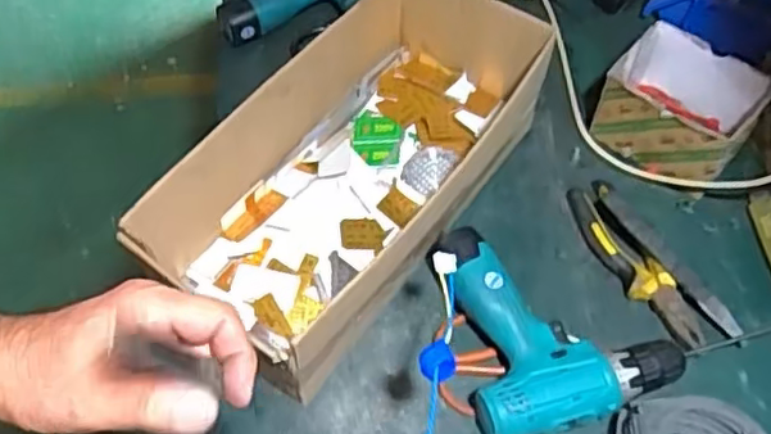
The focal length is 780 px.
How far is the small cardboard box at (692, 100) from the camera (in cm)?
83.1
